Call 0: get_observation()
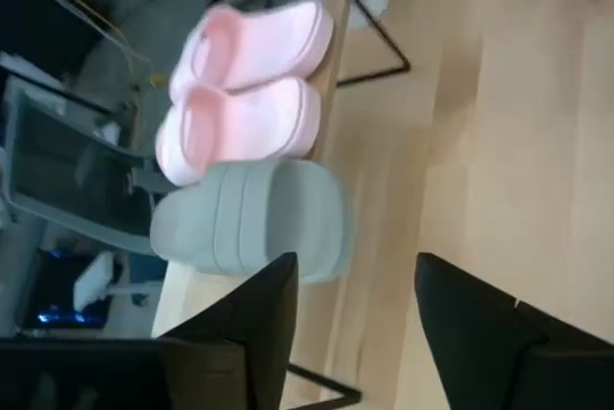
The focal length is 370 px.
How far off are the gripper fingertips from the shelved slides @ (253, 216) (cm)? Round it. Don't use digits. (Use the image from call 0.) Eighteen centimetres
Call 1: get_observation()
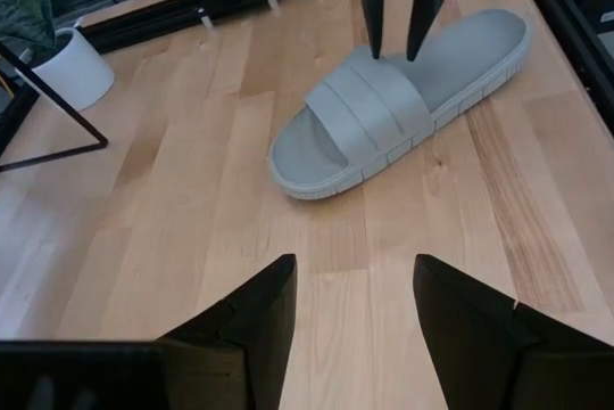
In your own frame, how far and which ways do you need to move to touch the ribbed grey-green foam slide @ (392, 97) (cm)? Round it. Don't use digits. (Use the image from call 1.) Five centimetres to the right, then four centimetres up, then twenty centimetres forward
